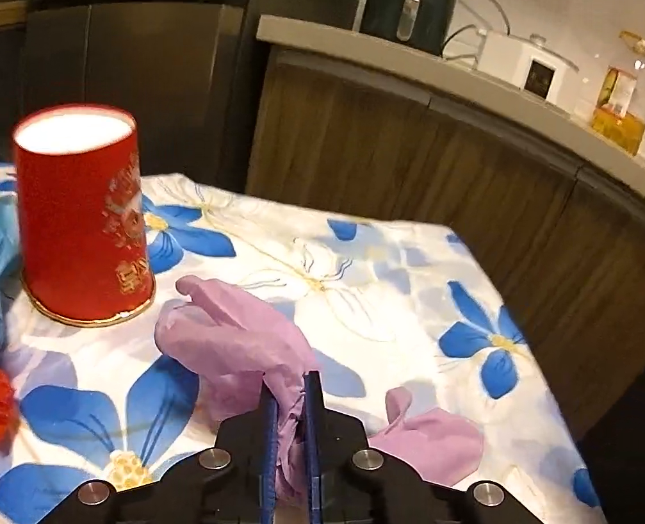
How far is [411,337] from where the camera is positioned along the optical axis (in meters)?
0.230

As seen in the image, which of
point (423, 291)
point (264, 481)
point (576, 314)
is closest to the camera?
point (264, 481)

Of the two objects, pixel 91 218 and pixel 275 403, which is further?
pixel 91 218

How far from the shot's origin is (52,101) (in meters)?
0.753

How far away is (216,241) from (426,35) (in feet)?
2.815

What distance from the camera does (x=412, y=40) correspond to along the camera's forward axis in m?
0.811

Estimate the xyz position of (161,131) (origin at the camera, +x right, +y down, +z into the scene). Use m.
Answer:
(-0.310, -0.261, 0.689)

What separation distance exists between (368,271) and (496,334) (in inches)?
4.12

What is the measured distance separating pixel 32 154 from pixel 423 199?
67.1 centimetres

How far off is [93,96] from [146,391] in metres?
0.827

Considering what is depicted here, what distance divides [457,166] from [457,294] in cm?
44.2

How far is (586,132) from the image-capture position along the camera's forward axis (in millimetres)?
521

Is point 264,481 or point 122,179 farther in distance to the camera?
point 122,179

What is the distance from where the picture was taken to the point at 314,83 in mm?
681

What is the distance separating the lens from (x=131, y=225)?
14.9 cm

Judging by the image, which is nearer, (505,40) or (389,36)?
(505,40)

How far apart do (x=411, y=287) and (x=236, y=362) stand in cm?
18.4

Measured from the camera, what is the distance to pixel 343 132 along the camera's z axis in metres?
0.707

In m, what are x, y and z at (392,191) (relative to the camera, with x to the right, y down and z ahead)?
(0.132, -0.134, 0.722)

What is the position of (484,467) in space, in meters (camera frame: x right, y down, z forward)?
(0.080, 0.097, 0.157)

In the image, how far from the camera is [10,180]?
0.234m

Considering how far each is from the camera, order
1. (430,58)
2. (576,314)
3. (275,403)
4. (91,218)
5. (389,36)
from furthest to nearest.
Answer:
(389,36) > (576,314) > (430,58) > (91,218) > (275,403)

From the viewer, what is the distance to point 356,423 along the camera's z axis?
9.4 centimetres
